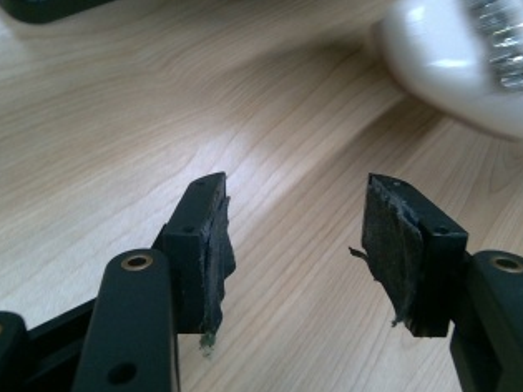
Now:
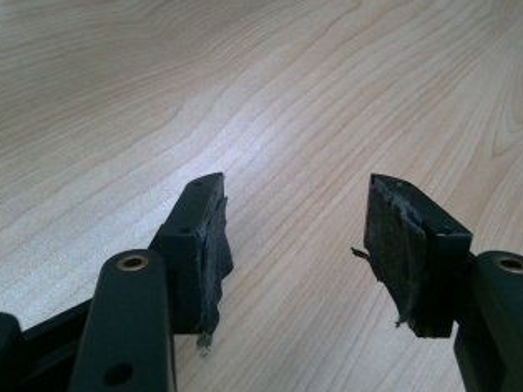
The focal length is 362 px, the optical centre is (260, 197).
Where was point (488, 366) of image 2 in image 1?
on the gripper
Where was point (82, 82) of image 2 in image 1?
[103, 133]
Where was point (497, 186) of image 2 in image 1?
[493, 223]
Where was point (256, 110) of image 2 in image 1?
[263, 155]
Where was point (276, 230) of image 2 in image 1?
[283, 271]
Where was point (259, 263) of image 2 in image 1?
[267, 304]
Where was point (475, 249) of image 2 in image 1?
hidden
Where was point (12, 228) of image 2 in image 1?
[39, 275]
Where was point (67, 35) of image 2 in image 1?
[89, 88]
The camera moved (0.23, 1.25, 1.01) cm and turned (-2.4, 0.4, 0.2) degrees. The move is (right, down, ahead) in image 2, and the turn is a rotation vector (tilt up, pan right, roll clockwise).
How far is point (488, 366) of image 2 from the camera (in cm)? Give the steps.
In image 1: it moves with the camera, so can't triangulate
Depth by eye ≈ 6.5 cm
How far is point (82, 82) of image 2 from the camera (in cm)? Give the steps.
In image 1: (103, 133)
Lens distortion: small
Corrected for the turn = (103, 133) rotated by (2.4, -0.4, -0.2) degrees = (98, 118)
Shift in y = 118 - 82 = 36 px
Pixels from centre = 118 - 197 = -79 px
Depth = (focal length · move down - pixels from centre · move ahead) / shift = (362 · 1.25 - (-79) · 1.01) / 36 = (452.5 - (-79.79)) / 36 = 532.29 / 36 = 14.8 cm
